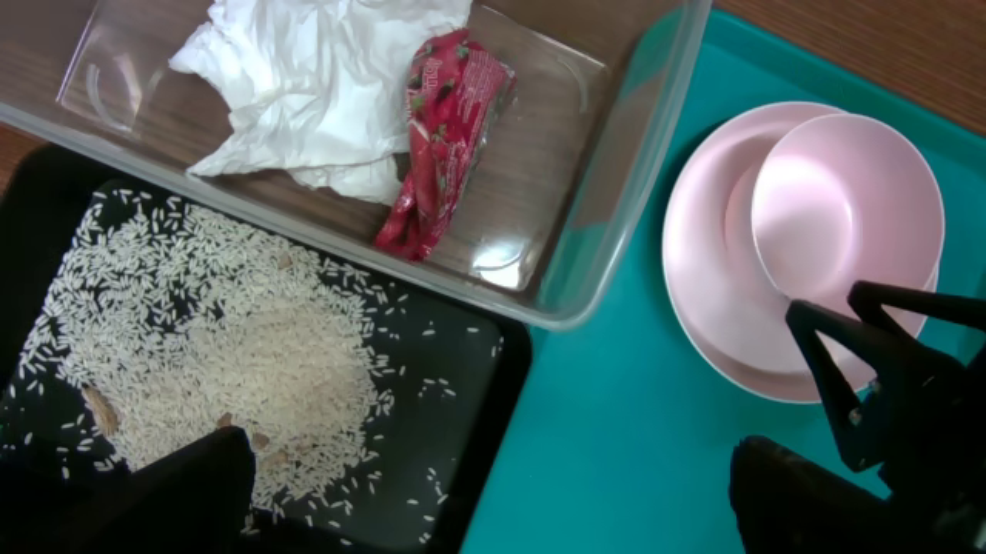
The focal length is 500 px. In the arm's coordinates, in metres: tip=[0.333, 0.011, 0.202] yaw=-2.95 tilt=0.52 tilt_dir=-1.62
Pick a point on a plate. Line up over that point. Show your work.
Plate: at (709, 310)
Where the gripper would land: (445, 349)
Error right in the picture ≈ 0.165 m
Error up in the picture ≈ 0.025 m
Picture right, in the arm's axes = (cos(yaw), sin(yaw)) = (cos(-2.95), sin(-2.95)) = (-0.982, -0.190)
Picture up, in the arm's axes = (-sin(yaw), cos(yaw)) = (0.190, -0.982)
Move = error right * picture right + error up * picture up = 0.165 * (-0.982, -0.190) + 0.025 * (0.190, -0.982) = (-0.157, -0.056) m
Goal = tip + move = (0.333, 0.011) + (-0.157, -0.056) = (0.176, -0.045) m
Length of the move = sqrt((-0.157)^2 + (-0.056)^2) = 0.167 m
Lined up before moving (within 0.02 m)? 0.167 >= 0.02, so no
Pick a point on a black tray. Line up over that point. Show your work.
Black tray: at (479, 402)
Where the gripper would land: (445, 349)
Error right in the picture ≈ 0.020 m
Error up in the picture ≈ -0.032 m
Picture right, in the arm's axes = (cos(yaw), sin(yaw)) = (cos(-2.95), sin(-2.95)) = (-0.982, -0.190)
Picture up, in the arm's axes = (-sin(yaw), cos(yaw)) = (0.190, -0.982)
Move = error right * picture right + error up * picture up = 0.020 * (-0.982, -0.190) + (-0.032) * (0.190, -0.982) = (-0.026, 0.028) m
Goal = tip + move = (0.333, 0.011) + (-0.026, 0.028) = (0.307, 0.039) m
Length of the move = sqrt((-0.026)^2 + 0.028^2) = 0.038 m
Lined up before moving (within 0.02 m)? 0.038 >= 0.02, so no
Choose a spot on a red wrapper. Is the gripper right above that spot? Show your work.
Red wrapper: at (444, 130)
Where the gripper would land: (445, 349)
Error right in the picture ≈ -0.005 m
Error up in the picture ≈ 0.114 m
Picture right, in the arm's axes = (cos(yaw), sin(yaw)) = (cos(-2.95), sin(-2.95)) = (-0.982, -0.190)
Picture up, in the arm's axes = (-sin(yaw), cos(yaw)) = (0.190, -0.982)
Move = error right * picture right + error up * picture up = -0.005 * (-0.982, -0.190) + 0.114 * (0.190, -0.982) = (0.027, -0.111) m
Goal = tip + move = (0.333, 0.011) + (0.027, -0.111) = (0.360, -0.100) m
Length of the move = sqrt(0.027^2 + (-0.111)^2) = 0.114 m
Lined up (within 0.02 m)? 0.114 >= 0.02, so no
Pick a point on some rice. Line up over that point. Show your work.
Rice: at (233, 362)
Where the gripper would land: (445, 349)
Error right in the picture ≈ -0.121 m
Error up in the picture ≈ -0.008 m
Picture right, in the arm's axes = (cos(yaw), sin(yaw)) = (cos(-2.95), sin(-2.95)) = (-0.982, -0.190)
Picture up, in the arm's axes = (-sin(yaw), cos(yaw)) = (0.190, -0.982)
Move = error right * picture right + error up * picture up = -0.121 * (-0.982, -0.190) + (-0.008) * (0.190, -0.982) = (0.117, 0.031) m
Goal = tip + move = (0.333, 0.011) + (0.117, 0.031) = (0.450, 0.042) m
Length of the move = sqrt(0.117^2 + 0.031^2) = 0.121 m
Lined up before moving (within 0.02 m)? 0.121 >= 0.02, so no
